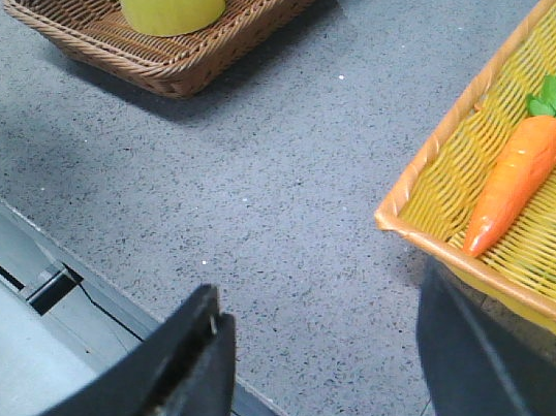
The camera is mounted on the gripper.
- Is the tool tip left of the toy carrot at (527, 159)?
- yes
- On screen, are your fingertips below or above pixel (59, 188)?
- below
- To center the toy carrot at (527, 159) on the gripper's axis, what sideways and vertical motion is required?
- right 15.1 centimetres, down 4.6 centimetres
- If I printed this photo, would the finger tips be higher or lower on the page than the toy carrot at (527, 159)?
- lower
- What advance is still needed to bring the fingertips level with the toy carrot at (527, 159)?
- 25.4 centimetres
